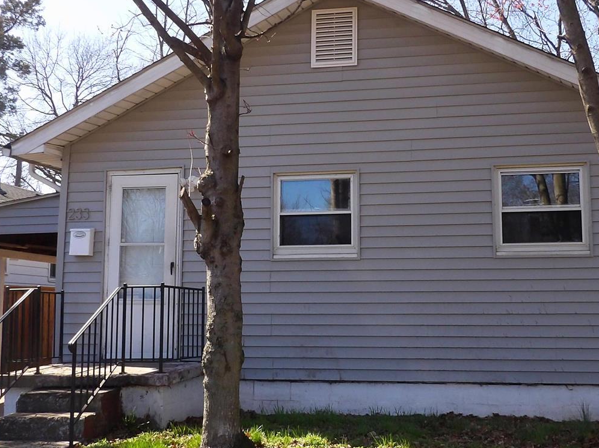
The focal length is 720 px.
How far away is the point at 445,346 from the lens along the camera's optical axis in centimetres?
856

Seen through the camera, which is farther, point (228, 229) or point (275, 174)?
point (275, 174)

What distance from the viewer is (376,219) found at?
29.0 feet

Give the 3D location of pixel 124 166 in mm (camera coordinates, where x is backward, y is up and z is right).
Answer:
(-9549, 758, -2296)

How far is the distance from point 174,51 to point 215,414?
10.3 feet

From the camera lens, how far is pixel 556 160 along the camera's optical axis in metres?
8.45

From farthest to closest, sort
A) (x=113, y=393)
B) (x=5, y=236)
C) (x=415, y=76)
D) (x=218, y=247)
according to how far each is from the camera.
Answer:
(x=5, y=236) → (x=415, y=76) → (x=113, y=393) → (x=218, y=247)

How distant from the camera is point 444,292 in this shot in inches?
339

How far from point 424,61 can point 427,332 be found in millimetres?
3323

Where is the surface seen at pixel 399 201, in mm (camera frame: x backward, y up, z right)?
(-8803, 277, 1215)

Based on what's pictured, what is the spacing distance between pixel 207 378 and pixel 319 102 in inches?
168

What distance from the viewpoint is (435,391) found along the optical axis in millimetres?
8474

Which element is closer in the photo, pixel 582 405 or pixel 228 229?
pixel 228 229

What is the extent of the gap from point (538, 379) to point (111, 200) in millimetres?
5752

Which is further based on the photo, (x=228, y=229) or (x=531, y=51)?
(x=531, y=51)

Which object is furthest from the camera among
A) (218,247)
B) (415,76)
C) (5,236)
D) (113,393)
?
(5,236)

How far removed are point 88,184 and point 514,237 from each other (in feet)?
18.0

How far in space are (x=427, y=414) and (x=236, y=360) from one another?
3248 millimetres

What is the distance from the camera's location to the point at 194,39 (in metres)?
6.10

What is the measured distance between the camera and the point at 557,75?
8147 millimetres

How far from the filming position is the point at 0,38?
16.4 meters

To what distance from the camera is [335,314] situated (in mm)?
8828

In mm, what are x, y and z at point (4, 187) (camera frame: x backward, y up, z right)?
(-22930, 1153, -9230)
